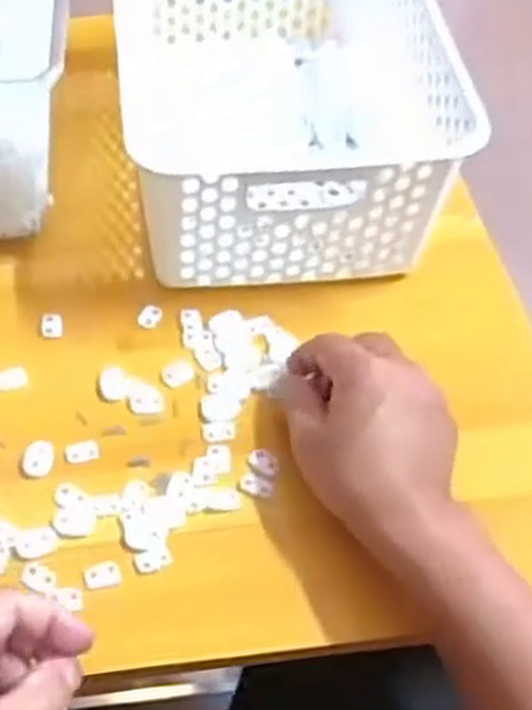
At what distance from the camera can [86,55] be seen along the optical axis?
0.711 m

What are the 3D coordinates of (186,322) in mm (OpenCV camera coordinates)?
(-52, -20, 617)

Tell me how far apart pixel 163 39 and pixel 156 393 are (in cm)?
35.1

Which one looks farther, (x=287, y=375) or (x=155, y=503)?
(x=287, y=375)

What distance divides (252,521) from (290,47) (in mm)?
441

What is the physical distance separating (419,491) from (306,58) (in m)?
0.439

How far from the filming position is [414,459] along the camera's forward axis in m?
0.489

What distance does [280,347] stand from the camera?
1.986 ft

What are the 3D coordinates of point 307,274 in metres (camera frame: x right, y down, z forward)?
(0.025, -0.050, 0.630)

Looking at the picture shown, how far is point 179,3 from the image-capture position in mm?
778

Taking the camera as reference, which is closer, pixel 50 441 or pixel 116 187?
pixel 50 441

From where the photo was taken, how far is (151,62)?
802mm

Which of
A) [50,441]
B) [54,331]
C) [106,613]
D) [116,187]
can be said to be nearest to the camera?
[106,613]

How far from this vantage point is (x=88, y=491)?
20.78 inches

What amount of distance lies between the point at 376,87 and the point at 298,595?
43.2 cm

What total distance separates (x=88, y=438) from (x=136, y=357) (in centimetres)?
6.9

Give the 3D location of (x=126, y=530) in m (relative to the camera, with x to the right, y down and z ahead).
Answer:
(-0.077, 0.096, 0.512)

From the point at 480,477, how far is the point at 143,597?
0.733 ft

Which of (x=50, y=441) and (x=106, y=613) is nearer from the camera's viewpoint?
(x=106, y=613)

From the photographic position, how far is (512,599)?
0.436m

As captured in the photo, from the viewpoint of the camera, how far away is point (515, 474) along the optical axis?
579 millimetres

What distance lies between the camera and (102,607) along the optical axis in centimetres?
48.4

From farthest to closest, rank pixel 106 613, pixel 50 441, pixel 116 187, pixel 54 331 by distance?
pixel 116 187 > pixel 54 331 > pixel 50 441 > pixel 106 613
